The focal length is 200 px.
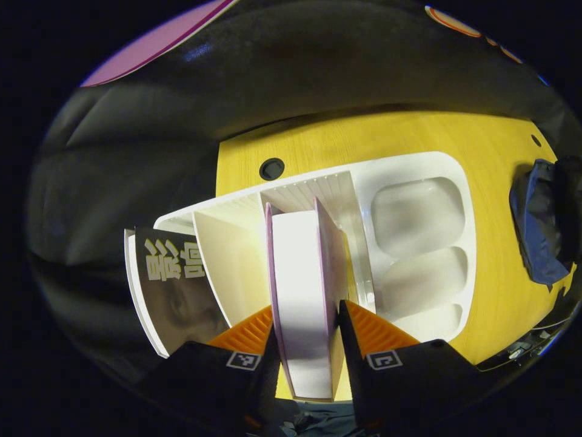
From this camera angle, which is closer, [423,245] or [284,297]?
[284,297]

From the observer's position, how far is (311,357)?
8.8cm

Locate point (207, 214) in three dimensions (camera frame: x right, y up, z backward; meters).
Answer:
(-0.100, 0.006, -0.217)

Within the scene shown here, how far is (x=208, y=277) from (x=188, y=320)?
63 millimetres

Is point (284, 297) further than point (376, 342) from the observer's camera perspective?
Yes

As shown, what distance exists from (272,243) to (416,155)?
14.6cm

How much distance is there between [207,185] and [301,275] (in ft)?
1.39

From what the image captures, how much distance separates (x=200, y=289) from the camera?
0.20m

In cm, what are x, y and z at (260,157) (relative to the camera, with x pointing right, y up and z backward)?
(-6.8, 14.8, -39.5)

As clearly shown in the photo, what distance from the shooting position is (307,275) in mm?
102

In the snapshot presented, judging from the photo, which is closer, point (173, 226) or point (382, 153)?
point (173, 226)

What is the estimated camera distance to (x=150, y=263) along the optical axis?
0.15 m

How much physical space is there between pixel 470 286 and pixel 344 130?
1.212 ft

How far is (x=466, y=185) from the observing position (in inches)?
4.50

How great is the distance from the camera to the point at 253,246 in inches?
12.48

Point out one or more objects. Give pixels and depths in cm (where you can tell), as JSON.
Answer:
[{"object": "yellow desk", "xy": [495, 145]}, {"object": "blue schoolbag", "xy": [537, 230]}, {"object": "white bookshelf", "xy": [452, 182], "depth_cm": 12.3}, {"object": "dark cover", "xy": [176, 291], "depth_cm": 16.7}, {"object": "white divider", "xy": [225, 261], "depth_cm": 23.5}]

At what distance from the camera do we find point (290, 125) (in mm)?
388

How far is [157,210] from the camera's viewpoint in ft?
1.29
